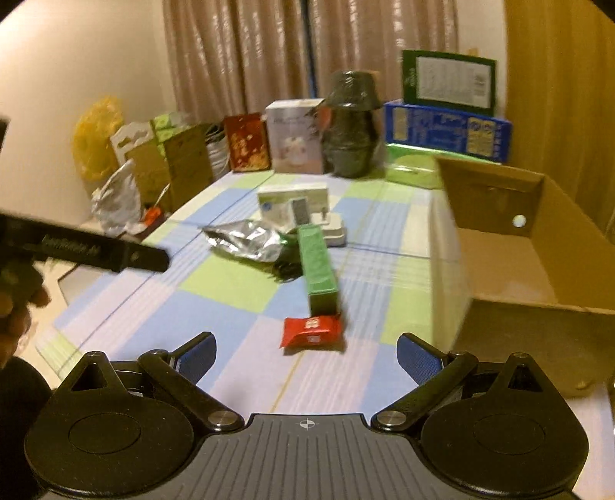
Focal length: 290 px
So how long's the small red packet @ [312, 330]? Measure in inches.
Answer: 2 in.
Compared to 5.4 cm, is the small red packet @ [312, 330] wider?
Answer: No.
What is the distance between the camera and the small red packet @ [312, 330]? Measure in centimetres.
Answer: 28 cm.
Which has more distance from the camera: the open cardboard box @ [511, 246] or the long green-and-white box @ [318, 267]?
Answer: The open cardboard box.
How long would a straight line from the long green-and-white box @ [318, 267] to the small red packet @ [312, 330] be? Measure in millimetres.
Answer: 68 mm.
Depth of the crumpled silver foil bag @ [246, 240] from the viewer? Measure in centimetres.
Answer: 42 cm.
